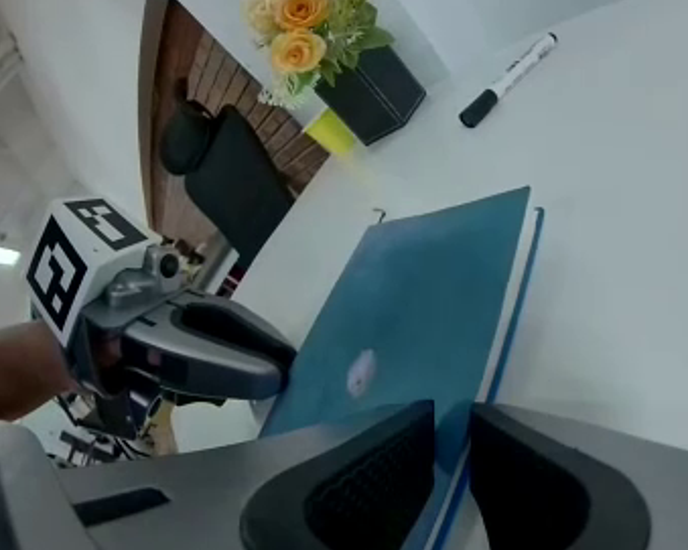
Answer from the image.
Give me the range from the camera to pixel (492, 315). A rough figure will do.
roughly 11 cm
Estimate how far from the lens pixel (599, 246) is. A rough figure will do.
roughly 10 cm
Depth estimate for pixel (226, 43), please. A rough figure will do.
roughly 58 cm
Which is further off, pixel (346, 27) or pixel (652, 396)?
pixel (346, 27)
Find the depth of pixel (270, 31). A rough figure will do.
roughly 23 cm
